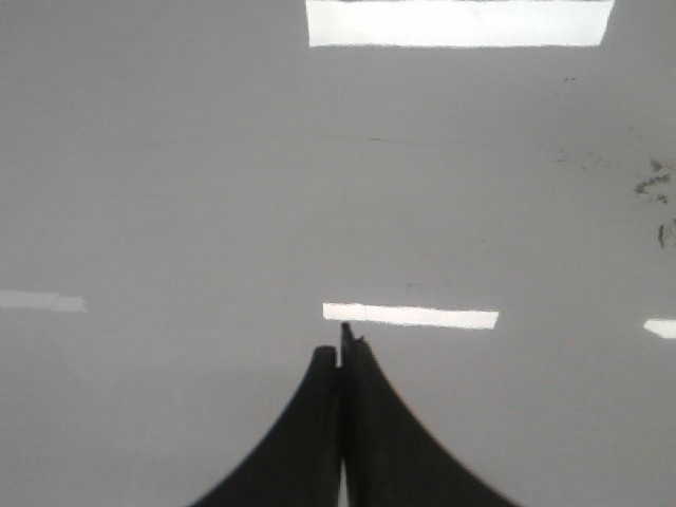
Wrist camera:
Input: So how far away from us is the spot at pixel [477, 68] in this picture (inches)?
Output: 14.6
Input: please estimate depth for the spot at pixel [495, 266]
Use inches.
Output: 13.4
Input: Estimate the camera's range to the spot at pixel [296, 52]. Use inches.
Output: 14.8
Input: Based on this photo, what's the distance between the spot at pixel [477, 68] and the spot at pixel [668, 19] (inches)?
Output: 5.5
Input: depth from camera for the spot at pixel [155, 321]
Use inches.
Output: 13.4
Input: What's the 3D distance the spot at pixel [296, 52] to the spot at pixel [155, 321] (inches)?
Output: 8.3
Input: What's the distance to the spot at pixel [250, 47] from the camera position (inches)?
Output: 14.9
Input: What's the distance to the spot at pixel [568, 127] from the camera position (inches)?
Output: 14.1
